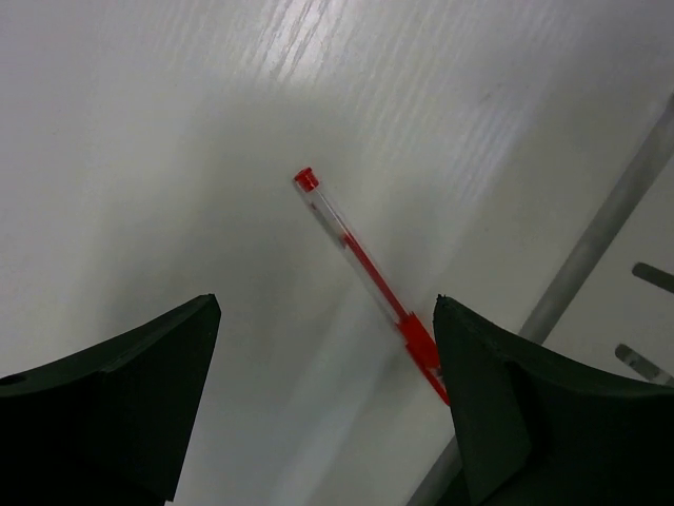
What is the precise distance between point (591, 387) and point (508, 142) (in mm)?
138

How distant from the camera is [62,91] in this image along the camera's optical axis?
0.148 metres

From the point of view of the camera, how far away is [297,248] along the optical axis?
181 millimetres

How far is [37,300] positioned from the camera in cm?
17.2

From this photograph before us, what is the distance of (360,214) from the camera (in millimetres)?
180

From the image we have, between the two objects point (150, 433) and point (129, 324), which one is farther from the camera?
point (129, 324)

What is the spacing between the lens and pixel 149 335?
0.336 ft

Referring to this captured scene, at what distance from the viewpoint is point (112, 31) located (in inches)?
5.69

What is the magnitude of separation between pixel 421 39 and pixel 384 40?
0.015 metres

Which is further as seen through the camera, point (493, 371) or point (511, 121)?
point (511, 121)

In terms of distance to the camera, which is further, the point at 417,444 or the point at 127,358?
the point at 417,444

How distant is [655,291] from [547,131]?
7.8 centimetres

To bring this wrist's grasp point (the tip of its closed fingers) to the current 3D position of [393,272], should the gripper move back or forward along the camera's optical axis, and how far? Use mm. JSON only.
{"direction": "forward", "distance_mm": 42}

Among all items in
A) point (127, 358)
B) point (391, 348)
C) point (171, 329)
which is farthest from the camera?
point (391, 348)

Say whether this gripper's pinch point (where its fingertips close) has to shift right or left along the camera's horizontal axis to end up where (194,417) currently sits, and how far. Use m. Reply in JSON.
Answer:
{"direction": "left", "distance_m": 0.039}

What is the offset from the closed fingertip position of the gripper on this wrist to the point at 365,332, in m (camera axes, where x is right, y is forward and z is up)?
(0.019, 0.051, -0.020)

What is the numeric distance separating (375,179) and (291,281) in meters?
0.058

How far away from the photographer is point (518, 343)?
96mm

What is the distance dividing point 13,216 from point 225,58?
0.104m

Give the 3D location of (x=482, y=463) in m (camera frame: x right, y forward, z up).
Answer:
(0.034, 0.097, -0.050)

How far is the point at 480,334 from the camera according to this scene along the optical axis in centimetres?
10.1

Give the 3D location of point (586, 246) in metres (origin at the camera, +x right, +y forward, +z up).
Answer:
(0.119, 0.199, 0.003)

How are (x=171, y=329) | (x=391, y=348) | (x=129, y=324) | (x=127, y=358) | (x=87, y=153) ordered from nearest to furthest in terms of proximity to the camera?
(x=127, y=358) < (x=171, y=329) < (x=87, y=153) < (x=129, y=324) < (x=391, y=348)

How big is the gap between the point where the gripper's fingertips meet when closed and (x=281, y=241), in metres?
0.042

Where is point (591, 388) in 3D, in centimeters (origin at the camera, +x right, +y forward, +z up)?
(3.9, 6.3, -2.1)

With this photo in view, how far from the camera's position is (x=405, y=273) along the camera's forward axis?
0.631ft

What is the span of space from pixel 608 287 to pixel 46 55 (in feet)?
0.772
